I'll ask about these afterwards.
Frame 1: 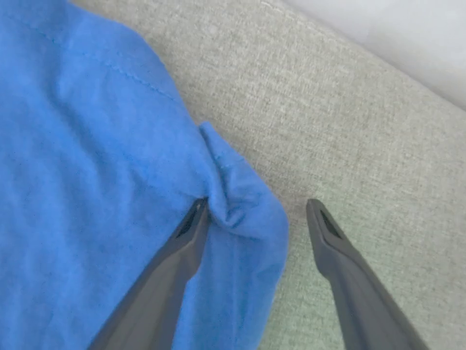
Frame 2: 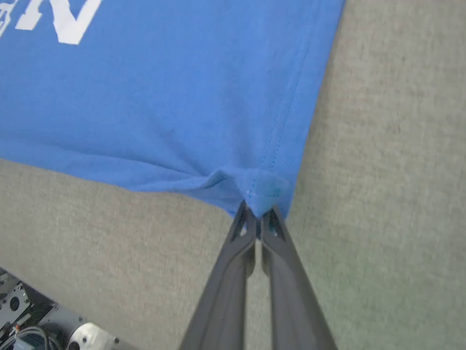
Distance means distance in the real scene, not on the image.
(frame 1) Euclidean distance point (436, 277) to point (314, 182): 3.5 inches
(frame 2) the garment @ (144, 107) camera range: 5.9 inches
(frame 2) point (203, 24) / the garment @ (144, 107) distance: 2.5 inches
